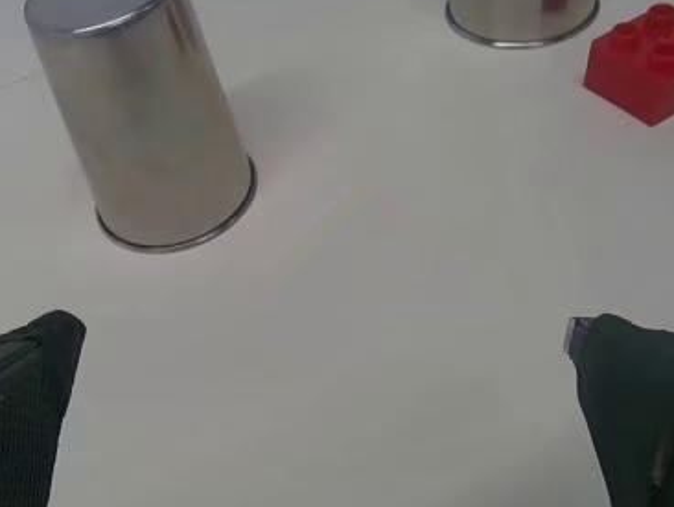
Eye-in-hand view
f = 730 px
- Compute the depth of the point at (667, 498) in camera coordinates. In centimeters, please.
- 7.9 centimeters, roughly.
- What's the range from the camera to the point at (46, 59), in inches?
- About 8.1 inches.
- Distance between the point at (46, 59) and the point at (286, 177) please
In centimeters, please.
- Best guess: 8.9 centimeters.
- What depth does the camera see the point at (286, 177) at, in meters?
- That's 0.257 meters.
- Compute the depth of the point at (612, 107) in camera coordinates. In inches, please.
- I'd estimate 10.3 inches.
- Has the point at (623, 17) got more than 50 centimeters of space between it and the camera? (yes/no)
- No
